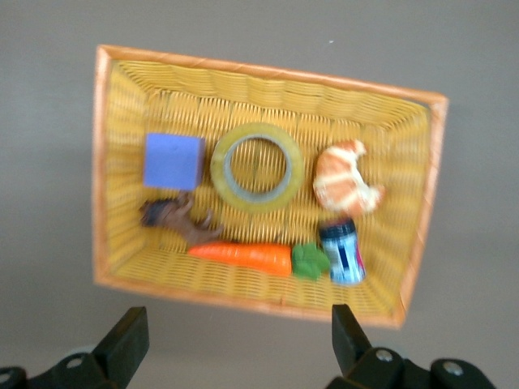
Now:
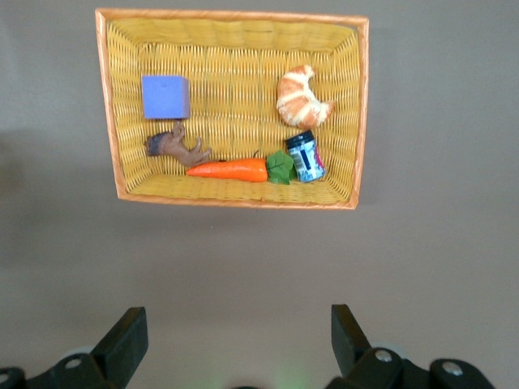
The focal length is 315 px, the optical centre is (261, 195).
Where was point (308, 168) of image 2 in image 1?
[345, 269]
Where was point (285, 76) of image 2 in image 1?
[328, 151]
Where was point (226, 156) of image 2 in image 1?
[241, 236]
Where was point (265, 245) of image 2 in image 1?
[276, 348]
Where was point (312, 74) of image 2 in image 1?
[364, 152]
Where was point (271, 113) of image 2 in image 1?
[304, 189]
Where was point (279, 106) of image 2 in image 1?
[317, 187]
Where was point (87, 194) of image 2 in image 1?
[59, 261]
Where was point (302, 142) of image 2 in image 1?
[342, 234]
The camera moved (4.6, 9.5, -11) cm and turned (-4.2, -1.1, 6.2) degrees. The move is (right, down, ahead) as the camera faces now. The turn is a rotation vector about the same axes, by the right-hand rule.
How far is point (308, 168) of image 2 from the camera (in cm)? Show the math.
Match in image 1: (345, 269)
Lens distortion: small
Corrected for the turn = (345, 269) rotated by (4.2, 1.1, -6.2) degrees = (357, 236)
Parallax in y = 236 − 168 = 68 px
Pixels from centre = 236 − 195 = 41 px
Depth = (focal length × move down − pixels from centre × move ahead) / parallax = (315 × 9.5 − 41 × (-11)) / 68 = (2992.5 − (-451)) / 68 = 3443.5 / 68 = 50.6 cm
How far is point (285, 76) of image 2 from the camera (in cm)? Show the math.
Match in image 1: (328, 151)
Lens distortion: small
Corrected for the turn = (328, 151) rotated by (4.2, 1.1, -6.2) degrees = (329, 119)
Parallax in x = 329 − 285 = 44 px
Pixels from centre = 329 − 261 = 68 px
Depth = (focal length × move right − pixels from centre × move ahead) / parallax = (315 × 4.6 − 68 × (-11)) / 44 = (1449 − (-748)) / 44 = 2197 / 44 = 49.9 cm
